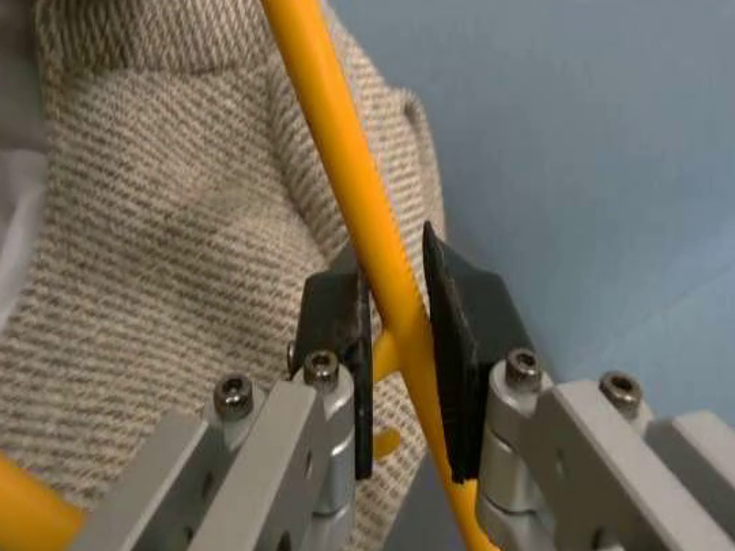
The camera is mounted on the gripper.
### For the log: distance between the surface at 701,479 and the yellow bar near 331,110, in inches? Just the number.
3.5

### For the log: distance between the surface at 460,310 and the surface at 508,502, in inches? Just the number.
1.3

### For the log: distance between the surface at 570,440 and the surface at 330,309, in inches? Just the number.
2.2

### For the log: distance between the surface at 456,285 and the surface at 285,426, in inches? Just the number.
2.3

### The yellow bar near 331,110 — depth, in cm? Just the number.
10.7

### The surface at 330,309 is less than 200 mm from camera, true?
yes

